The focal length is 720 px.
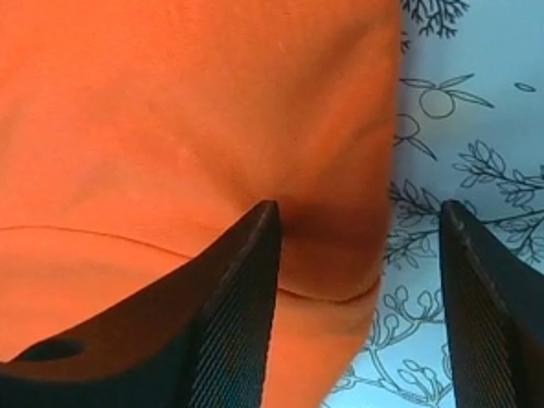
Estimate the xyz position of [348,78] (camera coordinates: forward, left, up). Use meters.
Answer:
(0.129, -0.014, 0.023)

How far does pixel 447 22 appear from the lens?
123mm

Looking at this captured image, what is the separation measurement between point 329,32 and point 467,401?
6.4 centimetres

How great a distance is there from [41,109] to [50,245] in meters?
0.044

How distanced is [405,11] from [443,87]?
16 millimetres

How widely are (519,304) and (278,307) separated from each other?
0.275 feet

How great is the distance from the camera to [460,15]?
0.121 m

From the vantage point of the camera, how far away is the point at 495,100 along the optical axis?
5.06 inches

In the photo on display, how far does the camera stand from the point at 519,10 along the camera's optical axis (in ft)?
0.382

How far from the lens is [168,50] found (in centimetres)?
13.9

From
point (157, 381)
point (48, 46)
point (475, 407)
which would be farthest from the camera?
point (48, 46)

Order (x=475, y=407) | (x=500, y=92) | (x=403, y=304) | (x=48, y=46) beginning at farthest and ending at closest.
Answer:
(x=403, y=304), (x=48, y=46), (x=500, y=92), (x=475, y=407)

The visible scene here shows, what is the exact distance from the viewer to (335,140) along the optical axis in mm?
137

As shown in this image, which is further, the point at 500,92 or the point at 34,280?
the point at 34,280

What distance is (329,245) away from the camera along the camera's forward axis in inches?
6.06

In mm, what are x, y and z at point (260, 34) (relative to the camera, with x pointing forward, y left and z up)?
(128, 2, 30)

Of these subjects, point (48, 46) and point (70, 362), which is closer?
point (70, 362)

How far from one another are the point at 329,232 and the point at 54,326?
0.099m

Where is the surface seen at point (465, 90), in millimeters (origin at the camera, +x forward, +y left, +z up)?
(130, -36, 21)

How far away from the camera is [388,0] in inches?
4.63

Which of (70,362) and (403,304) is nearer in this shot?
(70,362)

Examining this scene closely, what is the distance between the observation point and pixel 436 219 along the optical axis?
0.151m
